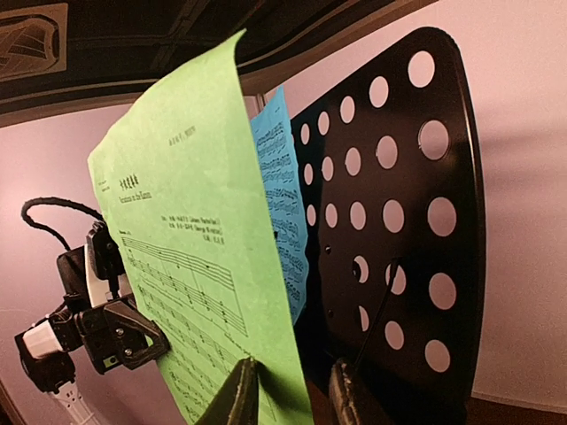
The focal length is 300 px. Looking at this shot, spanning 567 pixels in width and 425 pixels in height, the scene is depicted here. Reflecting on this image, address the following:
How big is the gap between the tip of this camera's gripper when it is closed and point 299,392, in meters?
0.010

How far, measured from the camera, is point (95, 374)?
60.5 centimetres

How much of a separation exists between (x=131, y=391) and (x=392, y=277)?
0.837 metres

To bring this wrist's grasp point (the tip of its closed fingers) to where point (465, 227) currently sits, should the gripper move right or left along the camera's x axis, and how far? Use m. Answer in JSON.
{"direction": "right", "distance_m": 0.089}

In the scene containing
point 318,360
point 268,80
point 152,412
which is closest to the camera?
point 318,360

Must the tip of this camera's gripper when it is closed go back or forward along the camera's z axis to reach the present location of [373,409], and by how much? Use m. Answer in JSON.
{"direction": "back", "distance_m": 0.033}

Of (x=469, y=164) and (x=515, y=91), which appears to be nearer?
(x=469, y=164)

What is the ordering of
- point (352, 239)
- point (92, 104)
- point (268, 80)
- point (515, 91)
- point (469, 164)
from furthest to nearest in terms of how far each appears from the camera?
point (268, 80) > point (92, 104) > point (515, 91) > point (352, 239) > point (469, 164)

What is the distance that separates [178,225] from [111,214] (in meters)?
0.128

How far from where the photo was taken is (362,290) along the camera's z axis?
8.93 inches

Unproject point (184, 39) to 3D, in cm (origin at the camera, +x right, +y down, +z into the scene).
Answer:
(-105.8, -175.6, 262.0)

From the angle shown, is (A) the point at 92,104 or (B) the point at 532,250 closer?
(B) the point at 532,250

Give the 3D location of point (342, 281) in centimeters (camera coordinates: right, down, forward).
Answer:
(4.8, 6.2, 25.6)

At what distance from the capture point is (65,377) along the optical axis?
1.363ft

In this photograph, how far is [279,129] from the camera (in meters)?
0.328

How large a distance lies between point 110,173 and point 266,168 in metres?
0.280

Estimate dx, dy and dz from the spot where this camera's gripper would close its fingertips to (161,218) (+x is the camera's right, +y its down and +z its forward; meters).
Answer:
(-0.059, -0.051, 0.037)

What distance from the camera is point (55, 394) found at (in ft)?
1.246

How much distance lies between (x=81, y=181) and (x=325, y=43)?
106.66 inches

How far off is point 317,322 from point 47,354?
470 millimetres

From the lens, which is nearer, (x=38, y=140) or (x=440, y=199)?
(x=440, y=199)

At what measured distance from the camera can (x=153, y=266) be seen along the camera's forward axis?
163 mm

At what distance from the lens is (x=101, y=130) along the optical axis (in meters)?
0.663

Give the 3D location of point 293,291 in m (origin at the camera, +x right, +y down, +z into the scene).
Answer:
(0.007, 0.096, 0.349)

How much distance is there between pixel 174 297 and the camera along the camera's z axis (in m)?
0.152

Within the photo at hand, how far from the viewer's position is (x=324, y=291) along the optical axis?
0.937ft

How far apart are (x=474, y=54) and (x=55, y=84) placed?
3044 mm
